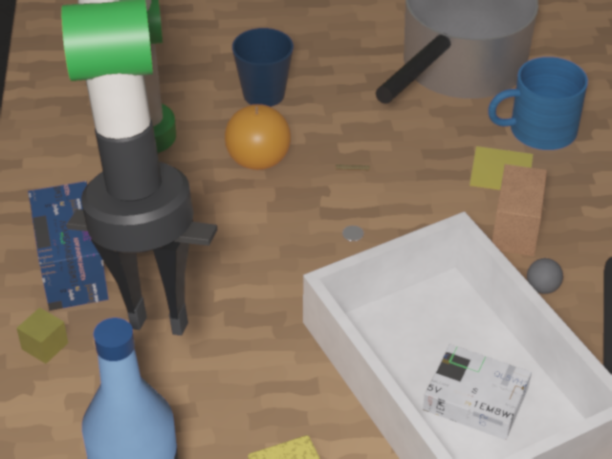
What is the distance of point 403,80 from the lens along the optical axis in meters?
1.496

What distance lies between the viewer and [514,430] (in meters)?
1.281

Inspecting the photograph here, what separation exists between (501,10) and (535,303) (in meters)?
0.567

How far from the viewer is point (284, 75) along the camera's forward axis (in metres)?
1.612

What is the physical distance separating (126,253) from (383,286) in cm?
43.3

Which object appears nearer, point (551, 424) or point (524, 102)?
point (551, 424)

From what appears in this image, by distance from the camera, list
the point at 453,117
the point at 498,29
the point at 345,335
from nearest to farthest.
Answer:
the point at 345,335 < the point at 453,117 < the point at 498,29

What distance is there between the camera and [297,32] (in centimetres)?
175.7

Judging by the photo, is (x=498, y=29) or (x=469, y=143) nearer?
(x=469, y=143)

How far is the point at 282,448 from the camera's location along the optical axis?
1.234 metres

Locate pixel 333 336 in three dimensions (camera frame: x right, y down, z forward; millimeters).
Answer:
(28, 109, 1314)

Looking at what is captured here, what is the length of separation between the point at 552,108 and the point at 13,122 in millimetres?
671

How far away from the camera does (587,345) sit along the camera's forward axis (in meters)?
1.363

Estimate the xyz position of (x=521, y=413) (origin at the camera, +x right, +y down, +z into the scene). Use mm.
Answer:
(218, 186, 1296)

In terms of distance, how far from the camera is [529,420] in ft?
4.234

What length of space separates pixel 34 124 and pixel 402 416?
0.667m

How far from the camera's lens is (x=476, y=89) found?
164.5 centimetres
